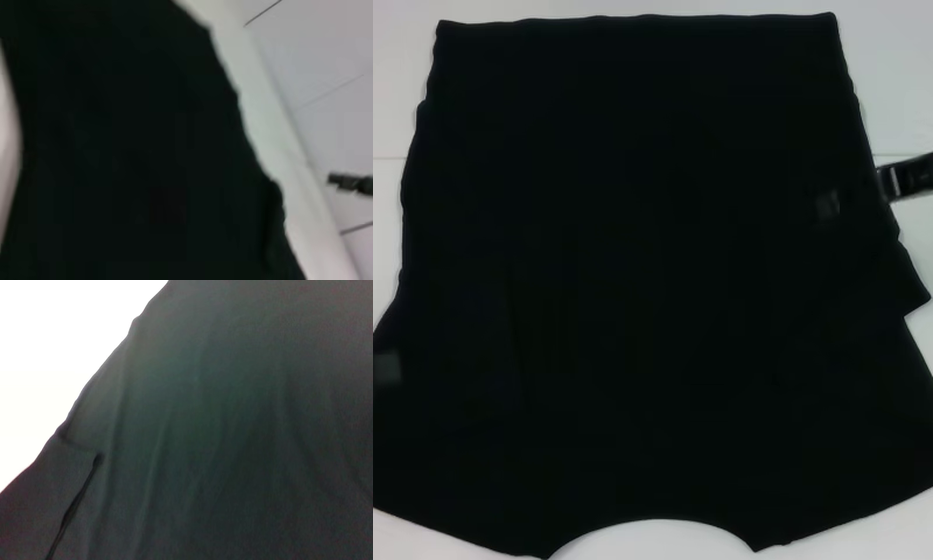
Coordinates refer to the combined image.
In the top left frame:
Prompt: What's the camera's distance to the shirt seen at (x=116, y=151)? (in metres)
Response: 0.33 metres

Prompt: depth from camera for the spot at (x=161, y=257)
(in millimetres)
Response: 317 millimetres

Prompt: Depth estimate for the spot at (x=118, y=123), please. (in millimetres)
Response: 356 millimetres

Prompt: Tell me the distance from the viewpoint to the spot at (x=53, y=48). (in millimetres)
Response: 328 millimetres

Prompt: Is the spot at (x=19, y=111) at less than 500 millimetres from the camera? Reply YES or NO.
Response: YES

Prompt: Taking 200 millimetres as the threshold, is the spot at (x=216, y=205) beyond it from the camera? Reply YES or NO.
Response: YES

